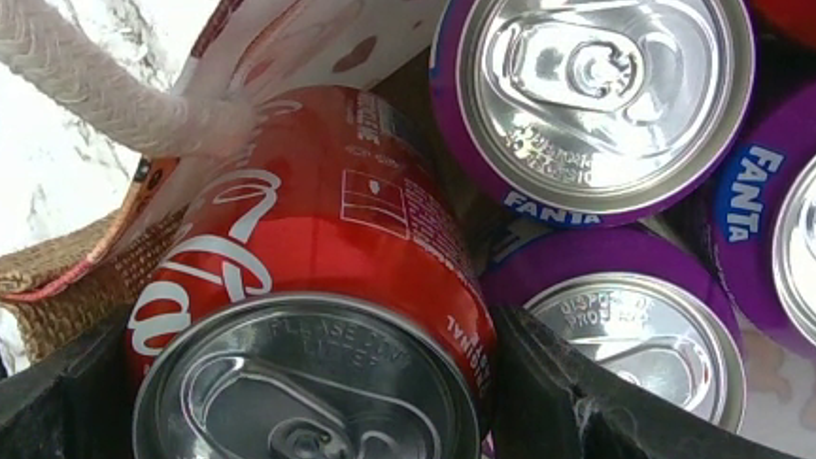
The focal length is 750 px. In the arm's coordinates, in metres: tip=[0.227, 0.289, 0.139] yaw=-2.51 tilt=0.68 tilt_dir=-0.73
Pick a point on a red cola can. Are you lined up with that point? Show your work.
Red cola can: pixel (308, 331)
Going straight down, the gripper lands at: (319, 317)
Offset right in the image ≈ 0.006 m
Offset up in the image ≈ 0.012 m
Image right, in the arm's axes = (cos(yaw), sin(yaw)) = (cos(-2.51), sin(-2.51)) = (-0.807, -0.590)
Image up, in the arm's axes = (-sin(yaw), cos(yaw)) = (0.590, -0.807)
Move = offset right × image right + offset up × image up = 0.006 × (-0.807, -0.590) + 0.012 × (0.590, -0.807) = (0.002, -0.013) m
Target = tip + move = (0.227, 0.289) + (0.002, -0.013) = (0.229, 0.276) m
Length of the move = √(0.002² + (-0.013)²) = 0.013 m
Lined up (within 0.02 m)? 0.013 < 0.02, so yes
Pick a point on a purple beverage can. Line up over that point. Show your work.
Purple beverage can: pixel (595, 57)
Going straight down, the gripper lands at: (319, 317)
Offset right in the image ≈ 0.052 m
Offset up in the image ≈ 0.050 m
Image right, in the arm's axes = (cos(yaw), sin(yaw)) = (cos(-2.51), sin(-2.51)) = (-0.807, -0.590)
Image up, in the arm's axes = (-sin(yaw), cos(yaw)) = (0.590, -0.807)
Move = offset right × image right + offset up × image up = 0.052 × (-0.807, -0.590) + 0.050 × (0.590, -0.807) = (-0.012, -0.071) m
Target = tip + move = (0.227, 0.289) + (-0.012, -0.071) = (0.215, 0.218) m
Length of the move = √((-0.012)² + (-0.071)²) = 0.072 m
Already lined up (within 0.02 m)? 0.072 ≥ 0.02, so no
